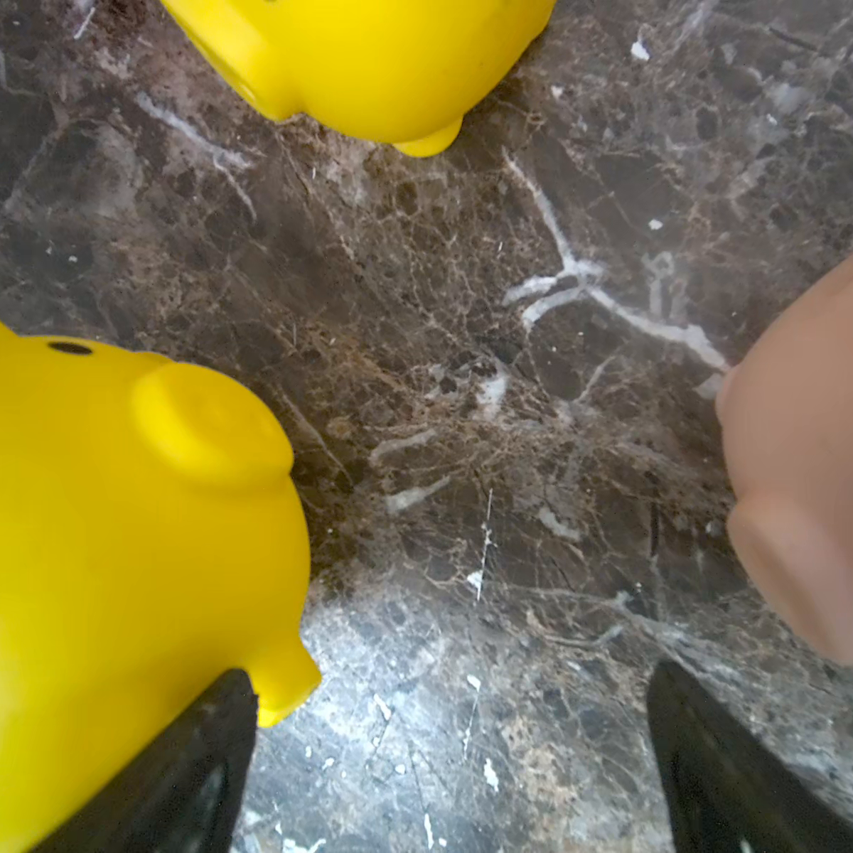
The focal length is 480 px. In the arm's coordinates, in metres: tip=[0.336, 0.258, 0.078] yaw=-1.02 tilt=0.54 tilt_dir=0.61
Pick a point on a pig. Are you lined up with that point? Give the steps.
Pig: pixel (13, 554)
Where the gripper would land: (458, 602)
Offset right in the picture ≈ -0.067 m
Offset up in the picture ≈ 0.029 m
Picture right, in the arm's axes = (cos(yaw), sin(yaw)) = (cos(-1.02), sin(-1.02)) = (0.523, -0.852)
Picture up, in the arm's axes = (-sin(yaw), cos(yaw)) = (0.852, 0.523)
Move = offset right × picture right + offset up × picture up = -0.067 × (0.523, -0.852) + 0.029 × (0.852, 0.523) = (-0.010, 0.072) m
New position = tip + move = (0.336, 0.258) + (-0.010, 0.072) = (0.326, 0.330) m
Length of the move = √((-0.010)² + 0.072²) = 0.073 m
Lined up (within 0.02 m)? 0.073 ≥ 0.02, so no
